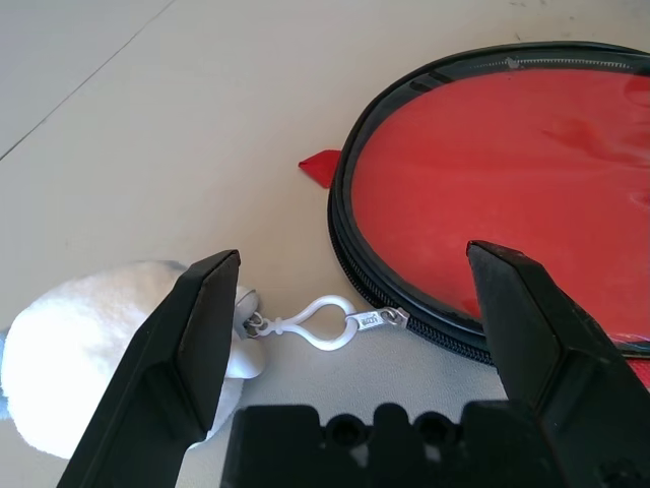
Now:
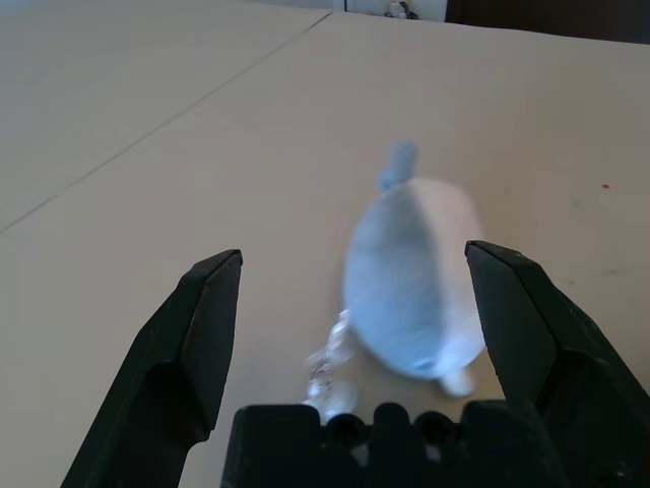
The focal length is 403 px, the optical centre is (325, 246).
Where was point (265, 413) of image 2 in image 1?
on the gripper
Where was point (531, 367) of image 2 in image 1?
on the gripper
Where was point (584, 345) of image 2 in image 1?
on the gripper
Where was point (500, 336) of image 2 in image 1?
on the gripper
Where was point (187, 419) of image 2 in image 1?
on the gripper
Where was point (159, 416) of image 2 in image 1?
on the gripper
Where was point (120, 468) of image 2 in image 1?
on the gripper
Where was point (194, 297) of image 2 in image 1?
on the gripper
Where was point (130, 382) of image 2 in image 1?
on the gripper
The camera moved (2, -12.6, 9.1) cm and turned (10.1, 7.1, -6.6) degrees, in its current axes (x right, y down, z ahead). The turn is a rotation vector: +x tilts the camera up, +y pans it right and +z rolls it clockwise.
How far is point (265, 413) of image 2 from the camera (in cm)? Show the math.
In image 1: it moves with the camera, so can't triangulate
Estimated depth ≈ 6.6 cm
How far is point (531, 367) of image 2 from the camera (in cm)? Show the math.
In image 1: it moves with the camera, so can't triangulate
Estimated depth ≈ 8.7 cm
